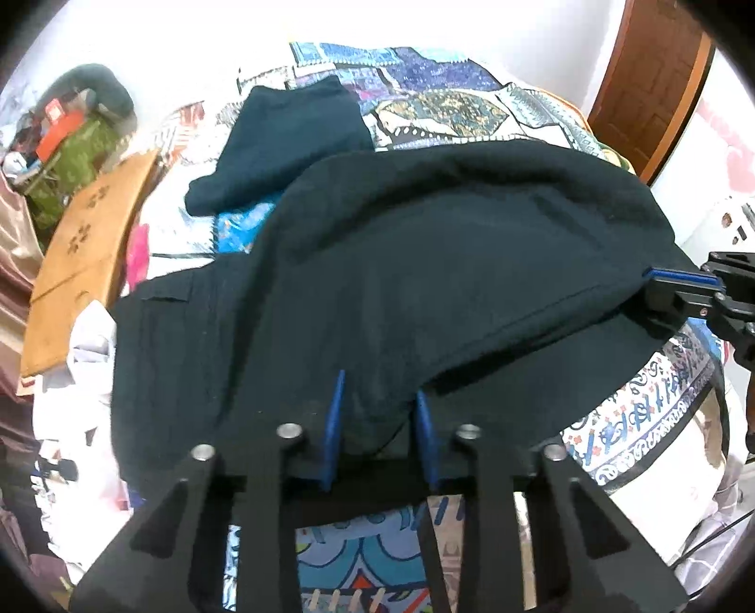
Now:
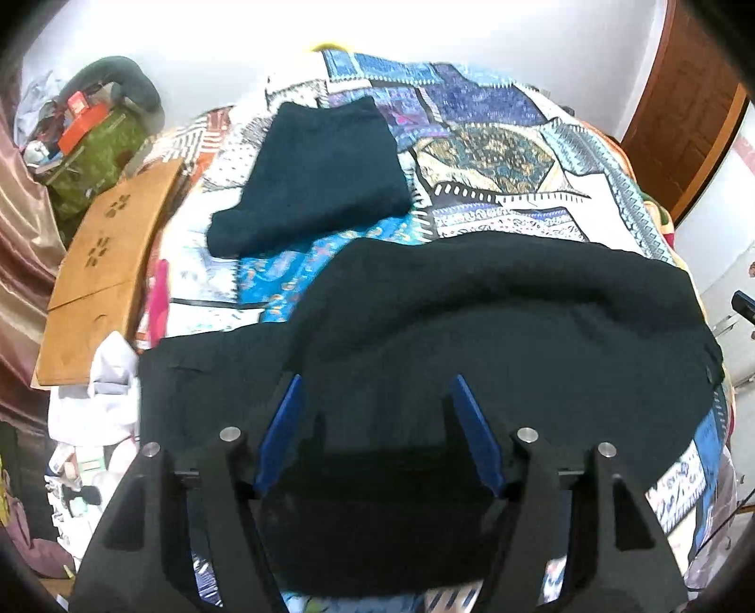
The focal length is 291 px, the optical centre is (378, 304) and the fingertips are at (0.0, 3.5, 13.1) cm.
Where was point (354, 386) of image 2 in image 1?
[324, 283]
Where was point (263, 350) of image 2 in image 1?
[236, 275]
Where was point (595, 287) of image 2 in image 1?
[546, 172]
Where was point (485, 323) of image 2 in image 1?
[446, 202]
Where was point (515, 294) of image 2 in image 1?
[470, 179]
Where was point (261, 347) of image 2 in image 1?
[235, 274]
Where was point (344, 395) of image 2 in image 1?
[316, 294]
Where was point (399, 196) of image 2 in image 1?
[360, 139]
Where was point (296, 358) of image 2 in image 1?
[266, 265]
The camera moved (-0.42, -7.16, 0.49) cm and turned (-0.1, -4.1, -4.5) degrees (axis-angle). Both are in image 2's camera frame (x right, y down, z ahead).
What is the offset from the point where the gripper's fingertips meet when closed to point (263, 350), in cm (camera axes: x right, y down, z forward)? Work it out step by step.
Match in image 1: (236, 275)
Lens distortion: too large to triangulate
Estimated depth ≈ 20.6 cm
Right of the camera ≈ -8.7 cm
Down from the camera ≈ 3.5 cm
Offset = (right, down, depth) - fingertips = (-8.7, 3.5, 20.6) - (0.0, 3.5, 13.1) = (-8.7, 0.0, 7.5) cm
Would the fingertips close on that exact spot? no
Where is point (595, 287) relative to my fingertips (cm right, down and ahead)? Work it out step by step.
Match in image 1: (546, 172)
Lens distortion: too large to triangulate
Estimated depth ≈ 15.3 cm
Right of the camera ≈ 14.4 cm
Down from the camera ≈ -1.1 cm
Offset = (right, down, depth) - fingertips = (14.4, -1.1, 15.3) - (0.0, 3.5, 13.1) = (14.4, -4.6, 2.2) cm
Would the fingertips close on that exact spot? no
